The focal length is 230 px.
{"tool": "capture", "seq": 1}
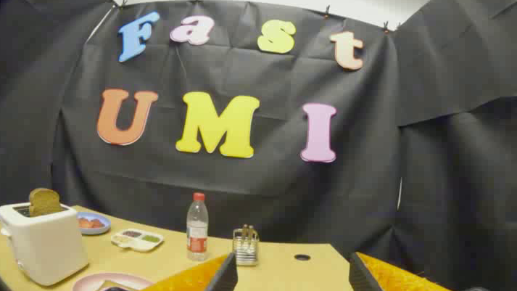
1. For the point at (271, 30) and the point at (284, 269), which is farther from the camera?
the point at (271, 30)
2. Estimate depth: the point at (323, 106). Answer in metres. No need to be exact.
1.06m
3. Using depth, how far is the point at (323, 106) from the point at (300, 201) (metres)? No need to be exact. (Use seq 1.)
0.52m
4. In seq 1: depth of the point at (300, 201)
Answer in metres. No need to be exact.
1.02m
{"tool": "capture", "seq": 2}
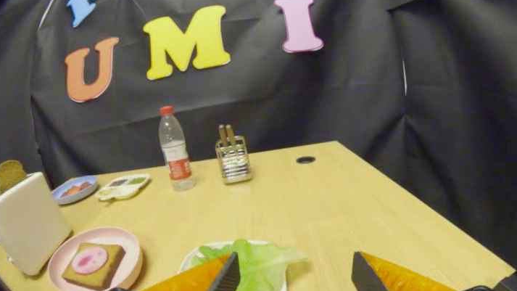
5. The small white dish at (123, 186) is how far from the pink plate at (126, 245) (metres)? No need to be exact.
0.36m
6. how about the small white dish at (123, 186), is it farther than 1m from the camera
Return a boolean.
false
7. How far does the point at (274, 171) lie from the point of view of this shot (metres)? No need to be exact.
0.63m
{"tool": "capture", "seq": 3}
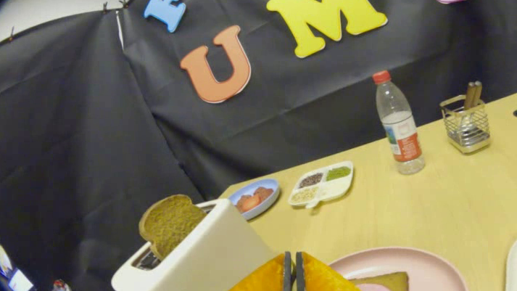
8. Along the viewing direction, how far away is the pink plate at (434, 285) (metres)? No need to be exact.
0.15m
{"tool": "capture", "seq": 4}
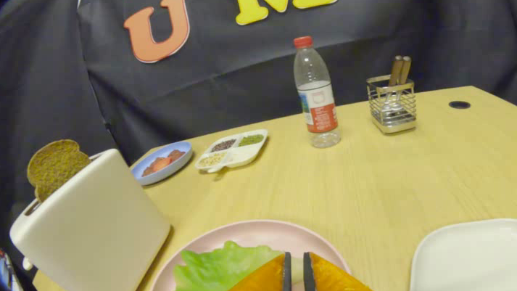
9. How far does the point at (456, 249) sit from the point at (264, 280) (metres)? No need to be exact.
0.18m
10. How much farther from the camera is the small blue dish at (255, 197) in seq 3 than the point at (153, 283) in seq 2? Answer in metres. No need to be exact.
0.40m
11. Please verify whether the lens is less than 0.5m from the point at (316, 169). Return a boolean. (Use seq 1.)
false
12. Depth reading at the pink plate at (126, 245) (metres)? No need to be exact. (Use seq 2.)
0.33m
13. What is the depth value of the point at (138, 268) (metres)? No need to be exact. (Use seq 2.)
0.26m
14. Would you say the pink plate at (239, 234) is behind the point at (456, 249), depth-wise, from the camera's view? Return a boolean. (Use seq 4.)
true
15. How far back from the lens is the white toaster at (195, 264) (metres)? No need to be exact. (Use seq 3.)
0.21m
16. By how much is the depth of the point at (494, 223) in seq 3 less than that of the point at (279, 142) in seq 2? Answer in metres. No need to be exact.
0.79m
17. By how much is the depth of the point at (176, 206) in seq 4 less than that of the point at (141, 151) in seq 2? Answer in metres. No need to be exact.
0.50m
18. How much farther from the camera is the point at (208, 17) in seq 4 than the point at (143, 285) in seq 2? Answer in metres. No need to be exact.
0.49m
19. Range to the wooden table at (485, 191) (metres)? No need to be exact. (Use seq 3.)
0.23m
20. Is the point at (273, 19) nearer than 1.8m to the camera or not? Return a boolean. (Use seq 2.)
true
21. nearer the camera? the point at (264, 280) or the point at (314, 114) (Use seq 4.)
the point at (264, 280)
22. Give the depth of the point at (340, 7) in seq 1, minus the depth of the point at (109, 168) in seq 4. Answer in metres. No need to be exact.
0.94m
